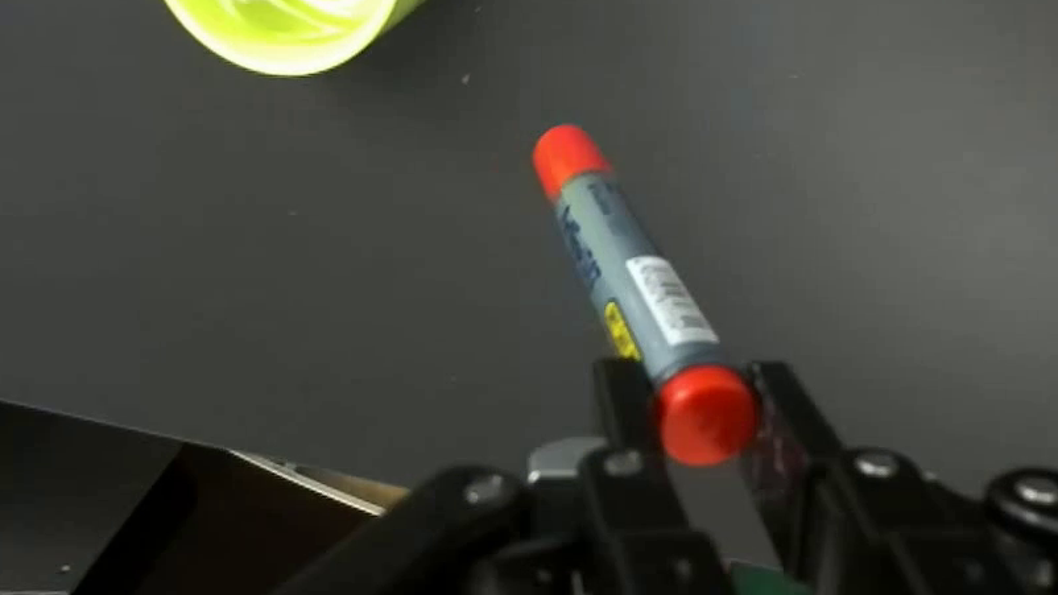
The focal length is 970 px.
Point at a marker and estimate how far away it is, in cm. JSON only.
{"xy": [662, 338], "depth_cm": 17.1}
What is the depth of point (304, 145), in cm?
44.1
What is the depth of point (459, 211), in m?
0.45
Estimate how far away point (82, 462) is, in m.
0.90
